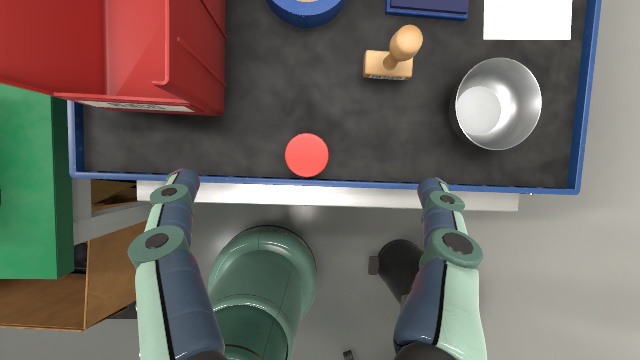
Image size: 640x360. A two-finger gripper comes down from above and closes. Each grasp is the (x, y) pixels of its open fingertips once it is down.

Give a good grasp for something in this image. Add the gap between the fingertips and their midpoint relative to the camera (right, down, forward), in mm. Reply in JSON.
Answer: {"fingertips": [[277, 151], [335, 159]], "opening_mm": 77, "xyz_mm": [-17, -32, 297]}

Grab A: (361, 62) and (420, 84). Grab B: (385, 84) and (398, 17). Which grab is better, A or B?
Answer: B

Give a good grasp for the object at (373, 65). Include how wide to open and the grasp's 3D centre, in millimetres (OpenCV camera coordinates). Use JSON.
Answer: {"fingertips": [[388, 22], [411, 80]], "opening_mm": 67, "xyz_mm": [90, -144, 252]}

